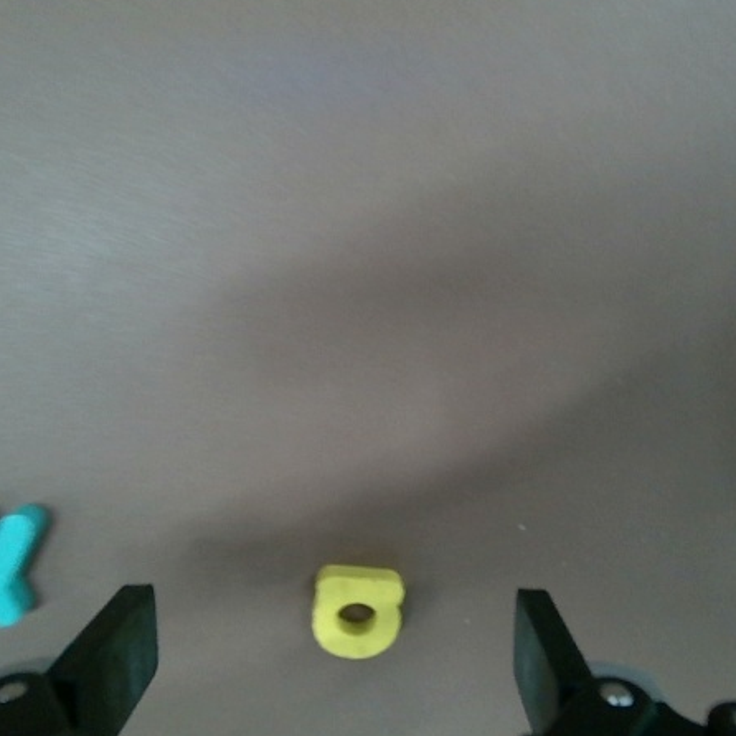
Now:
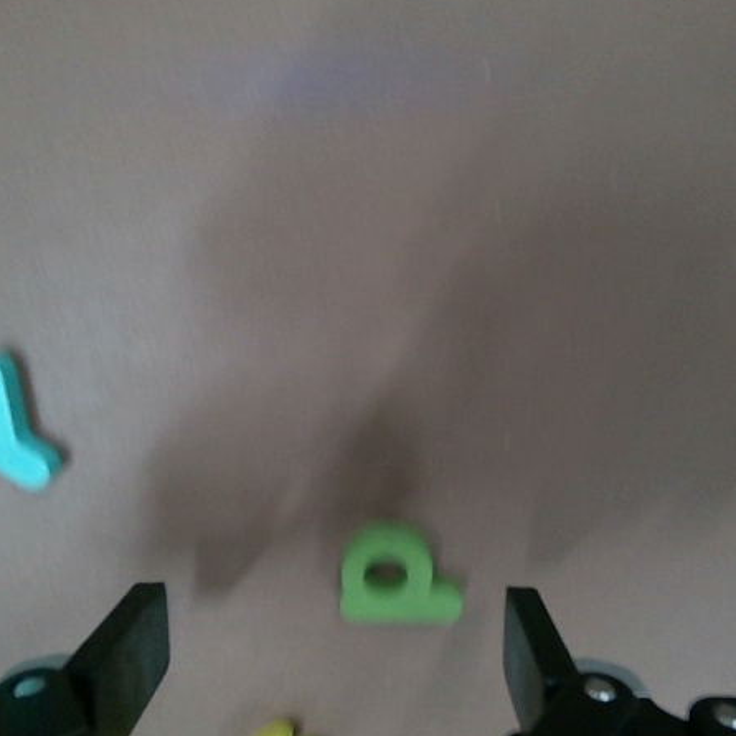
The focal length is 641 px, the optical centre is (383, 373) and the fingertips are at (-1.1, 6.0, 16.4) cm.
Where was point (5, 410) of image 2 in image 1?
[17, 550]
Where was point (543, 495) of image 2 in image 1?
out of view
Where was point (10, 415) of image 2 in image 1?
[18, 555]
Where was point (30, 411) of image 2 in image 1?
[32, 555]
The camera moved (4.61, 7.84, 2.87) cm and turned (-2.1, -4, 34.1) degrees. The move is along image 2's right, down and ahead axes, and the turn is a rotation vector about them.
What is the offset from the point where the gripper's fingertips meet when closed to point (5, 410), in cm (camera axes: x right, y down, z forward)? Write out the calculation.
In image 1: (17, 550)
Lens distortion: small
With the camera's turn undone = (17, 550) rotated by (2.1, 4, -34.1) degrees = (223, 676)
Disparity in y = 676 - 410 = 266 px
Pixels from centre = 676 - 373 = 303 px
Depth = (focal length · move down - pixels from centre · move ahead) / disparity = (641 · 7.84 - 303 · 2.87) / 266 = (5025.44 - 869.61) / 266 = 4155.83 / 266 = 15.6 cm
Right of the camera = (x - centre x) · depth / focal length = (5 - 383) · 15.6 / 641 = -9.2 cm
Down from the camera = (y - centre y) · depth / focal length = (410 - 373) · 15.6 / 641 = 0.9 cm
From the fingertips = (right, down, depth) - fingertips = (-9.2, 0.9, 15.6) - (-1.1, 6.0, 16.4) = (-8.1, -5.1, -0.8) cm
Between the fingers? no
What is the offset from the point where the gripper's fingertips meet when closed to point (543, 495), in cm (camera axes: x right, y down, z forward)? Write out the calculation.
In image 1: out of view, so can't triangulate
Depth ≈ 17.3 cm
Right of the camera = (x - centre x) · depth / focal length = (543 - 383) · 17.3 / 641 = 4.3 cm
Down from the camera = (y - centre y) · depth / focal length = (495 - 373) · 17.3 / 641 = 3.3 cm
From the fingertips = (right, down, depth) - fingertips = (4.3, 3.3, 17.3) - (-1.1, 6.0, 16.4) = (5.4, -2.7, 0.9) cm
Between the fingers? no
